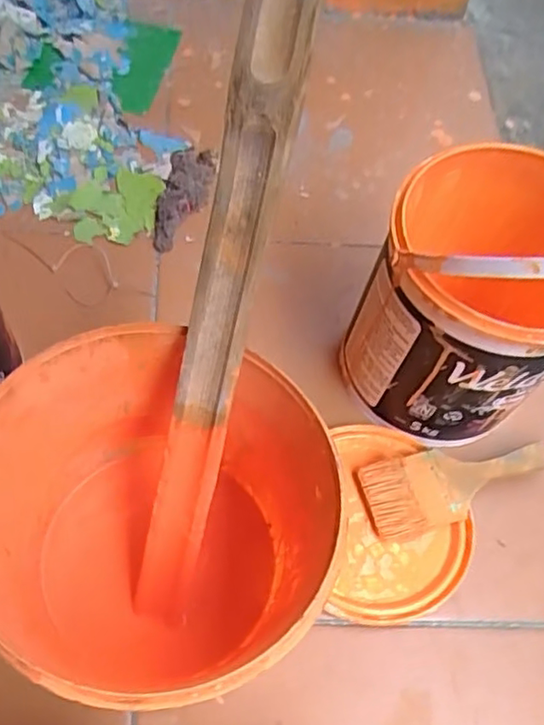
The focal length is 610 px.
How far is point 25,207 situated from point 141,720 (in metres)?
0.531

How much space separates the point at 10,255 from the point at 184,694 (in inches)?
20.40

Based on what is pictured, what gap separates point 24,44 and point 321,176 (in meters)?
0.413

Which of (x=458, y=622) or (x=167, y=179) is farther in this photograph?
(x=167, y=179)

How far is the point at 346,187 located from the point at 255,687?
553 millimetres

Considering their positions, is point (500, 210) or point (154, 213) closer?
point (500, 210)

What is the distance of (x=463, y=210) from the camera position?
1.942 ft

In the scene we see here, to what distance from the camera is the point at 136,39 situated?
0.857 m

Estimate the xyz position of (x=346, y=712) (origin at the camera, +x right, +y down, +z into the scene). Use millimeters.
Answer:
(58, 272, 445)

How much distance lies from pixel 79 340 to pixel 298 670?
30.4 cm

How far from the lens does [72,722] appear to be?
419 millimetres

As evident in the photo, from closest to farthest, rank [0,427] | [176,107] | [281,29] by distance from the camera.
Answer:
[281,29], [0,427], [176,107]

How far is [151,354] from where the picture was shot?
0.405 metres

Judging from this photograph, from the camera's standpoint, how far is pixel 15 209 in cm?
67.7

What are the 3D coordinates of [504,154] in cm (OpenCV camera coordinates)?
(18.1, -15.9, 54.6)

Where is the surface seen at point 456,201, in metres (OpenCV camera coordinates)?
(0.156, -0.133, 0.583)

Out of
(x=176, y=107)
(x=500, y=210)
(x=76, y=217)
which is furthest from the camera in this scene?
(x=176, y=107)

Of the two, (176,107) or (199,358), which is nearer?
(199,358)

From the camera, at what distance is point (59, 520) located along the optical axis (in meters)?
0.475

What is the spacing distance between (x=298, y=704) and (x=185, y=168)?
0.566 metres

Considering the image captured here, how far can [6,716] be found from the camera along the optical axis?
424 millimetres

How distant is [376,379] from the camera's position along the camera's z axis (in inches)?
21.85

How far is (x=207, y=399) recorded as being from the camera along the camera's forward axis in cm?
38.5
